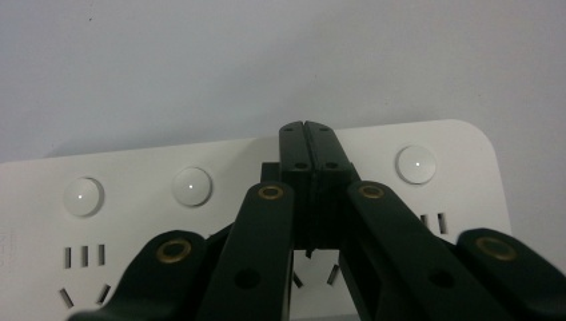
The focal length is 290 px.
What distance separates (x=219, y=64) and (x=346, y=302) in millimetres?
125

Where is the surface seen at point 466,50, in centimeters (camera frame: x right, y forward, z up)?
(9.5, 14.8, 5.7)

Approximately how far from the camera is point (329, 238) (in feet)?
0.275

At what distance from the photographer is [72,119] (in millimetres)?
150

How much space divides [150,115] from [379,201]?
12.5 centimetres

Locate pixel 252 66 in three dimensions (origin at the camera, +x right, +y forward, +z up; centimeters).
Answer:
(-1.6, 15.1, 4.9)

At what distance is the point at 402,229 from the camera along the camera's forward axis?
0.063m

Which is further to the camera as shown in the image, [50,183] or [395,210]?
[50,183]

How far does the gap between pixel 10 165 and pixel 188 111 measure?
0.074m

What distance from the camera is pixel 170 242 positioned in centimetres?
6.2

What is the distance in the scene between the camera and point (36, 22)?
0.521ft

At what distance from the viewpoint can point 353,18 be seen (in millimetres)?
153

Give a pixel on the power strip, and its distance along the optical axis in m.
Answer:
[135,175], 0.112 m

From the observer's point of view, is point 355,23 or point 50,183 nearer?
point 50,183

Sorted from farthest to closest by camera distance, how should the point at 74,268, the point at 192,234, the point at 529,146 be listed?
the point at 529,146 → the point at 74,268 → the point at 192,234

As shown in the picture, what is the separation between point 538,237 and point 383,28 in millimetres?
125

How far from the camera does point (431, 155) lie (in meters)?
0.110

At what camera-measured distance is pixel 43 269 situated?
0.108 meters
